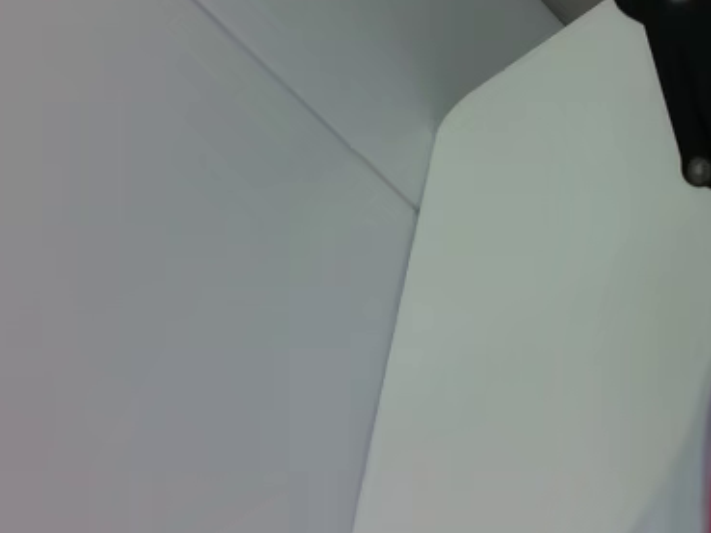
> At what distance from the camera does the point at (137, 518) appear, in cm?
From the lens, the point at (137, 518) is about 45.4 cm away.
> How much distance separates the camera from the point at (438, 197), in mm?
Along the camera's viewing axis, the point at (438, 197) is 624 mm out.
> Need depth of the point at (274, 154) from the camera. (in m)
The point at (274, 154) has a depth from the camera of 0.575 m.
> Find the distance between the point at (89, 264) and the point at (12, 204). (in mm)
Straight-line distance, the point at (89, 264) to the point at (12, 204): 38 mm.
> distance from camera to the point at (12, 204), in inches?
The camera sees the point at (12, 204) at a depth of 18.3 in.
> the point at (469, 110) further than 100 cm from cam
No
